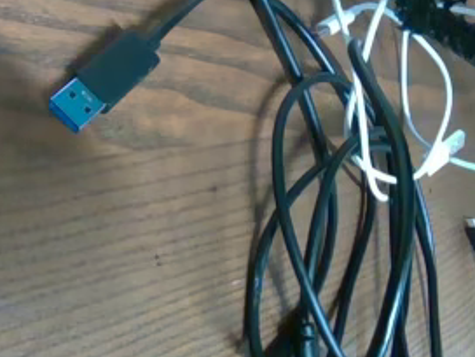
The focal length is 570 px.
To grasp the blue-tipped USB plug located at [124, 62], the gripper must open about 1.5 centimetres.
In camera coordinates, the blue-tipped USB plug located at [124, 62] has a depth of 18.0 centimetres.
